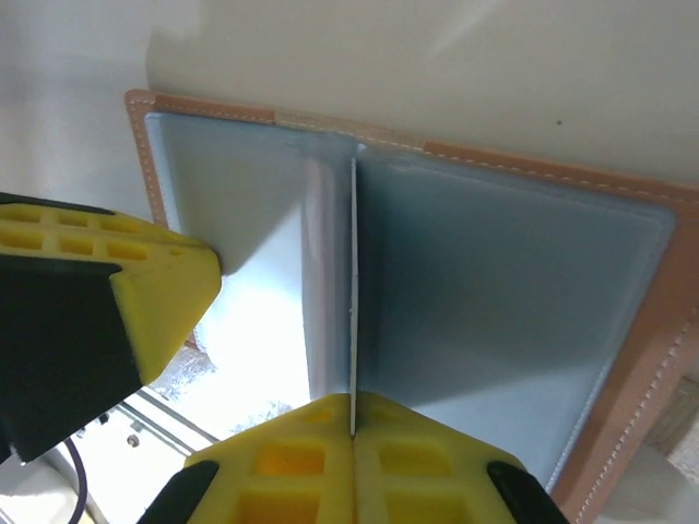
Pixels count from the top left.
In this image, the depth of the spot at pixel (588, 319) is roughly 0.087 m.
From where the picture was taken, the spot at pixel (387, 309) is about 0.115 m away.
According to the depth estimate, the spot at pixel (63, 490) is 0.524 m from the camera.
